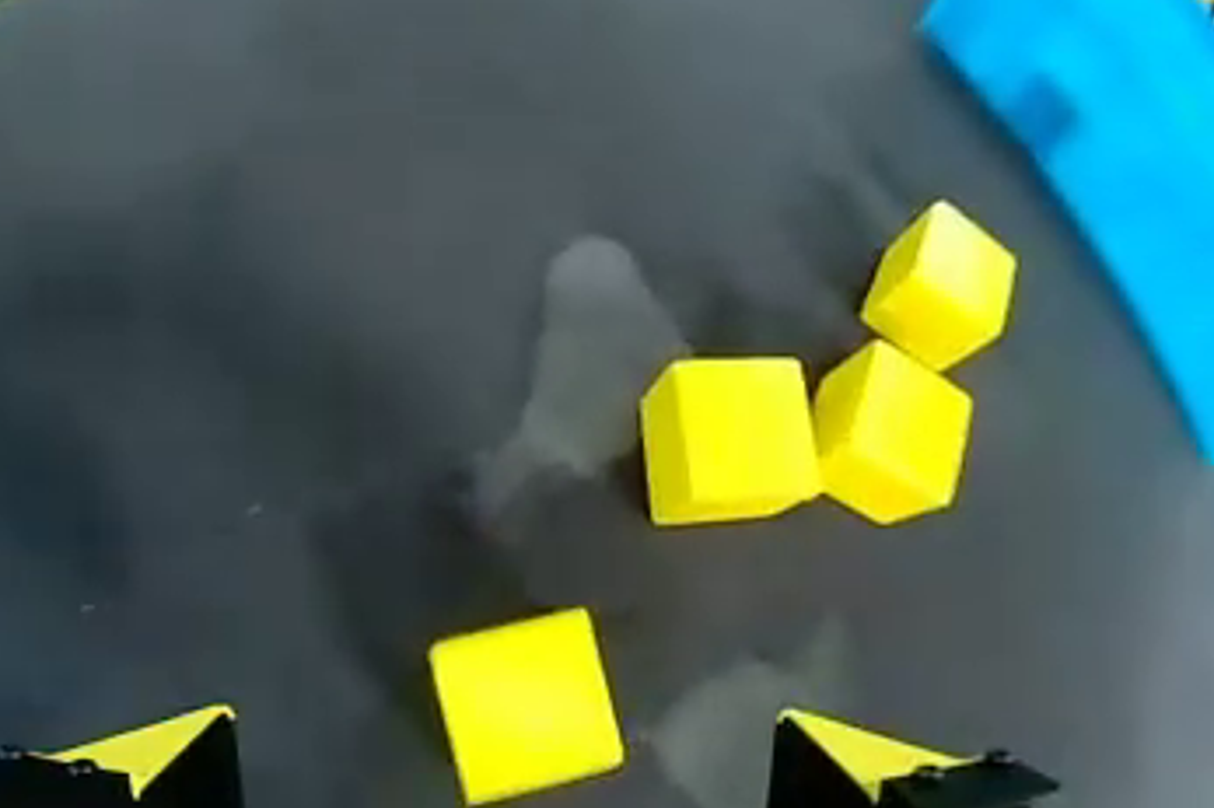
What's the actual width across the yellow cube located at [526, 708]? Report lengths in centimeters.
Just about 3.0 centimeters.

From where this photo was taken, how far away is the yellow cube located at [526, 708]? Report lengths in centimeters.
12.8 centimeters.

